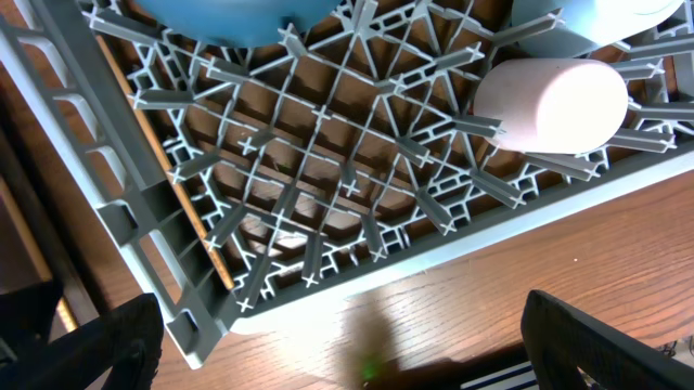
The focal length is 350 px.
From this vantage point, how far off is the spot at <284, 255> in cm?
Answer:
35.1 centimeters
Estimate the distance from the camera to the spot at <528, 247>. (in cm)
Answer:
35.8 centimeters
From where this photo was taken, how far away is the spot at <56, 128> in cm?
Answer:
21.8 centimeters
